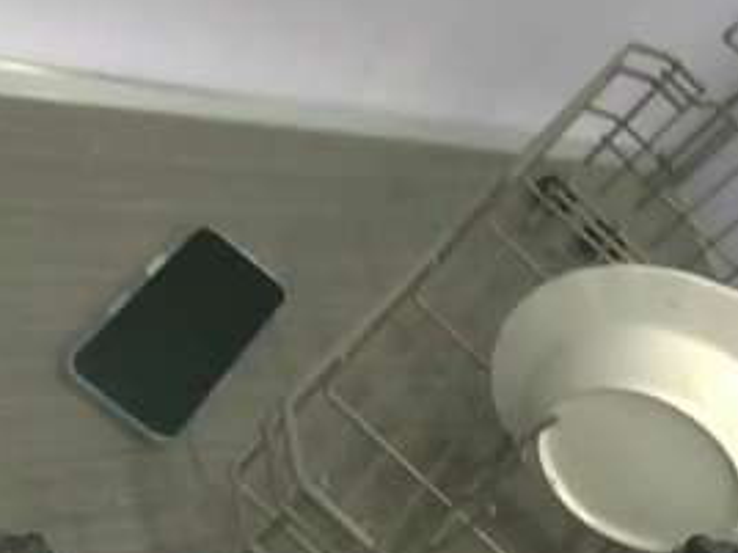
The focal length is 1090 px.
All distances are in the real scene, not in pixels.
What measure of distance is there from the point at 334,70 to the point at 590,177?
0.26m

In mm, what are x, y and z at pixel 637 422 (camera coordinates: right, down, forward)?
(137, 74, 544)

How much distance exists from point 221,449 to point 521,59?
428mm

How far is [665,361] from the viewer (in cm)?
53.1

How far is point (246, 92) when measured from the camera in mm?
797

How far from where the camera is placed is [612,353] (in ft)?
1.78

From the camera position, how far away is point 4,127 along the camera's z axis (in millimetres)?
650

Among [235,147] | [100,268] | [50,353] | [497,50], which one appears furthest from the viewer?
[497,50]

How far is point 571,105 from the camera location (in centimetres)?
66.8

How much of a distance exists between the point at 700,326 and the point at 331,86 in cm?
38.9

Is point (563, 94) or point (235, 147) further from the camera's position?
point (563, 94)

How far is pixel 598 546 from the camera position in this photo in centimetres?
69.1

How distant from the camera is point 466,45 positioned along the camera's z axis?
2.739 ft

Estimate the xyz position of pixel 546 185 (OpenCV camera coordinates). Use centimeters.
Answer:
(14.0, -7.0, 86.9)

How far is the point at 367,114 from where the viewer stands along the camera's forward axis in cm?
83.2

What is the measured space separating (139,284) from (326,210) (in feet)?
0.54

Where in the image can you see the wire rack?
[389,306]
